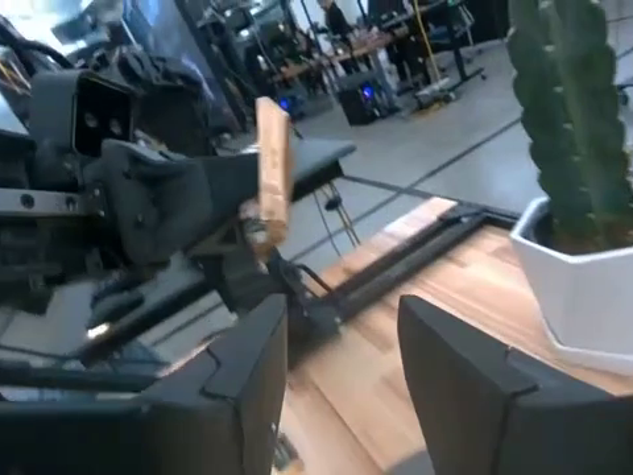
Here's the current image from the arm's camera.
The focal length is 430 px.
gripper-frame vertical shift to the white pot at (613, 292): Down: 0.112 m.
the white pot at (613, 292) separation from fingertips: 0.356 m.
